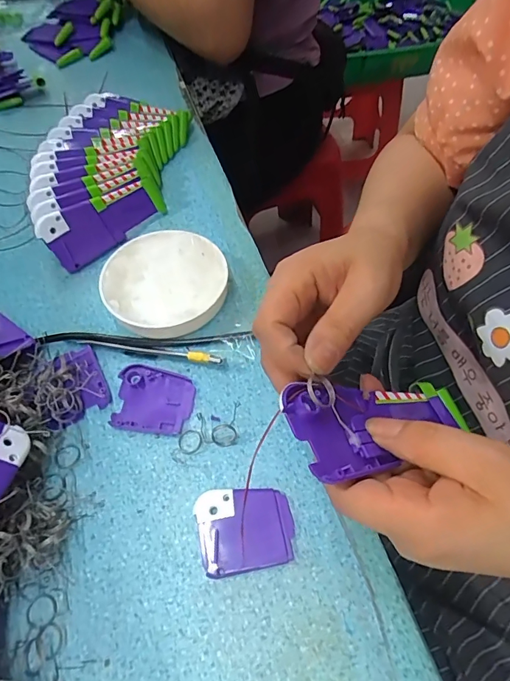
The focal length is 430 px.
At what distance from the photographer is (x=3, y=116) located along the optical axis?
1.772ft

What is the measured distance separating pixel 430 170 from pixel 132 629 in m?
0.398

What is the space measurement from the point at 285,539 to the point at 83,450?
0.522 feet

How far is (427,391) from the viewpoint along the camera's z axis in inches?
10.53

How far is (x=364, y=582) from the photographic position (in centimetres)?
26.7

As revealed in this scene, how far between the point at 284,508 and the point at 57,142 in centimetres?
41.6

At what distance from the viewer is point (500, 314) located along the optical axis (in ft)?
0.856

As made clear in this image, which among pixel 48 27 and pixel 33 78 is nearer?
pixel 33 78

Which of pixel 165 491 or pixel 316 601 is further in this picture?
pixel 165 491

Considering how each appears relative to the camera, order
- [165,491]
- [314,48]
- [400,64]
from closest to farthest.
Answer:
[165,491] → [314,48] → [400,64]

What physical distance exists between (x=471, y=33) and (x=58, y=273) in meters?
0.373

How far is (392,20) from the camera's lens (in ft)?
3.748

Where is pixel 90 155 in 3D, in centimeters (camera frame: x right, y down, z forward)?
(-16.7, -18.7, 43.5)

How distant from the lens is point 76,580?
0.274 meters

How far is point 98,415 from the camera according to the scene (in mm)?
333

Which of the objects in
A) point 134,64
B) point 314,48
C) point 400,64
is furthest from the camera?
point 400,64

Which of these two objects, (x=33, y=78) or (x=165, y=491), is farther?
(x=33, y=78)

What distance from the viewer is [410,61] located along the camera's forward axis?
42.06 inches

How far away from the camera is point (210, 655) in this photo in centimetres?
25.2

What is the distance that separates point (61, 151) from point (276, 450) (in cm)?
36.1

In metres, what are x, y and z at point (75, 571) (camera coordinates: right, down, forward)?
(-0.115, 0.149, 0.276)

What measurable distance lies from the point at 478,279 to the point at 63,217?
1.116 ft

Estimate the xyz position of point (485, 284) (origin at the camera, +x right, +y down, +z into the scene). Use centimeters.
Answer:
(14.5, -3.5, 26.9)
